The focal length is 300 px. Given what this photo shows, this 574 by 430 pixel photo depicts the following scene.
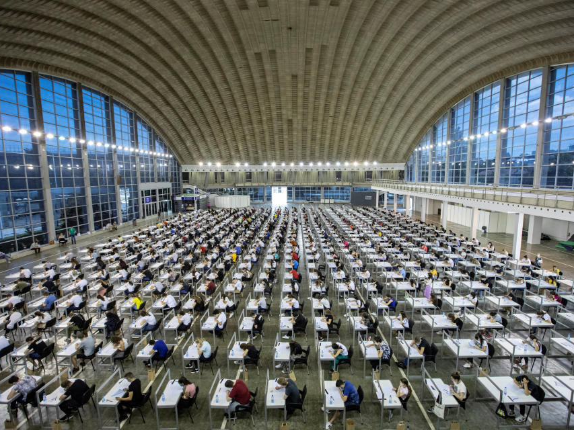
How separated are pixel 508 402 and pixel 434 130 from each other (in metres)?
42.7

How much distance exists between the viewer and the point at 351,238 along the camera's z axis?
74.1 ft

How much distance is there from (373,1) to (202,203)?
35855 mm

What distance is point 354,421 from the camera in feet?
21.1

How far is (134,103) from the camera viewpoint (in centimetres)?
3691

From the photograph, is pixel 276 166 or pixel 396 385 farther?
pixel 276 166

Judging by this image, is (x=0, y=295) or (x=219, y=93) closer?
(x=0, y=295)

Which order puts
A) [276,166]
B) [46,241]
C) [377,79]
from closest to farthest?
[46,241], [377,79], [276,166]

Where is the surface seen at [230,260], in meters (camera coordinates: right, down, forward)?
(-3.09, 2.51, 16.44)

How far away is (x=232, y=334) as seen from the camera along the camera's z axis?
10500 millimetres

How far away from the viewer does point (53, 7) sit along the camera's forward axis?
20572 millimetres

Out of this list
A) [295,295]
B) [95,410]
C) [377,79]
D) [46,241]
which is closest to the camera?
[95,410]

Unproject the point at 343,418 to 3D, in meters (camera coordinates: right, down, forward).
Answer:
(1.22, 4.36, 6.29)

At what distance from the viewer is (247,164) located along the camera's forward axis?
173 feet

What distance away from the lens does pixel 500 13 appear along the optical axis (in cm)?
2158

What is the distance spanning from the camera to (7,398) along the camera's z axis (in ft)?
21.2

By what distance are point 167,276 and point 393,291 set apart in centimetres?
1054

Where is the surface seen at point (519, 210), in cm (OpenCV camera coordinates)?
(1321, -24, 1641)

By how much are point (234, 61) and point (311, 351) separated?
1358 inches

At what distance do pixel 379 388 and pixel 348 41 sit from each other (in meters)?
33.9

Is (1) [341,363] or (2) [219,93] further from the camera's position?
(2) [219,93]

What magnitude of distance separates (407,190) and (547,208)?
18.9m

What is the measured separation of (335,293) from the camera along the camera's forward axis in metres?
13.7
